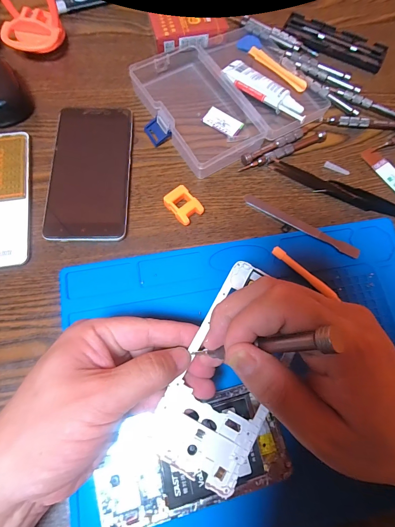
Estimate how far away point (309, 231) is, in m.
0.278
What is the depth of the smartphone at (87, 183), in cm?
28.6
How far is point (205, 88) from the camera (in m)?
0.305
